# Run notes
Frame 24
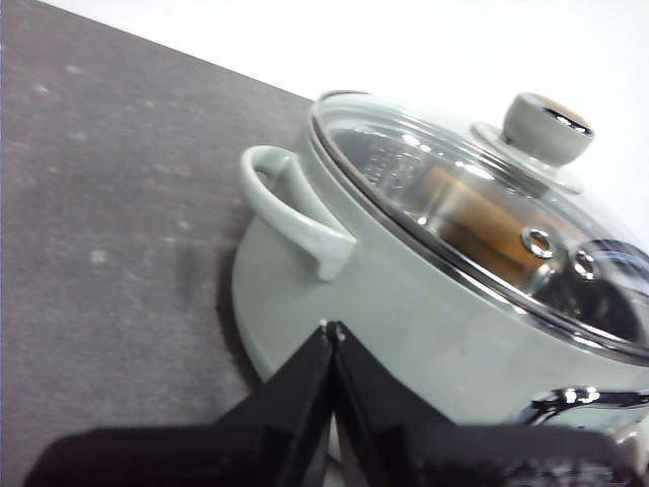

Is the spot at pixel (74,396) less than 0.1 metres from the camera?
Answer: no
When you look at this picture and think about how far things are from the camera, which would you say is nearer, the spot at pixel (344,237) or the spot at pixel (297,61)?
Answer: The spot at pixel (344,237) is in front.
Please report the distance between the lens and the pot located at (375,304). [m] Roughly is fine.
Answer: About 0.19 metres from the camera.
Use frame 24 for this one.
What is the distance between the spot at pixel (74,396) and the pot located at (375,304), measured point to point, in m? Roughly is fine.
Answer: Estimated: 0.15 metres.
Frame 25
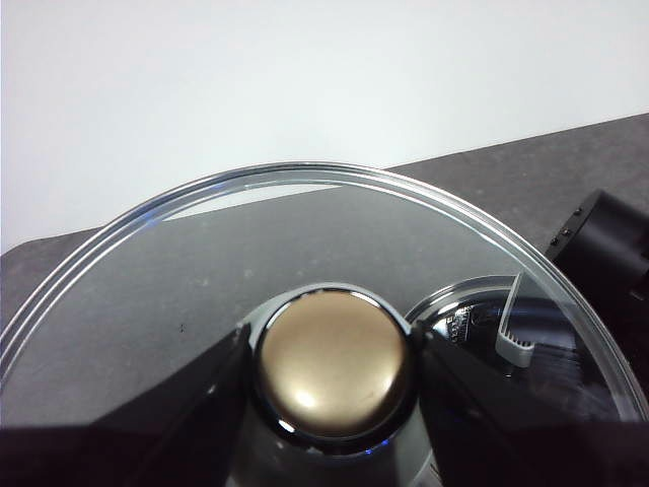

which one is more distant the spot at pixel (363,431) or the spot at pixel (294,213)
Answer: The spot at pixel (294,213) is further away.
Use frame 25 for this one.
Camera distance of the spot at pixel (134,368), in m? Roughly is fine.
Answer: 0.58 metres from the camera.
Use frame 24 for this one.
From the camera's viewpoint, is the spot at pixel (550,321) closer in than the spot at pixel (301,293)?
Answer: yes
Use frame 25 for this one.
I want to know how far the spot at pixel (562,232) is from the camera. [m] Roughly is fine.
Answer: Depth: 0.27 metres.
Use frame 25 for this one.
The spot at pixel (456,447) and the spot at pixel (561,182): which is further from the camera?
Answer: I think the spot at pixel (561,182).
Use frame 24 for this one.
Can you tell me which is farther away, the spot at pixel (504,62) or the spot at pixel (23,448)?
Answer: The more distant is the spot at pixel (504,62).
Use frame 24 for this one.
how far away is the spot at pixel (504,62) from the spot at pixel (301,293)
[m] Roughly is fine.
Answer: roughly 0.78 metres
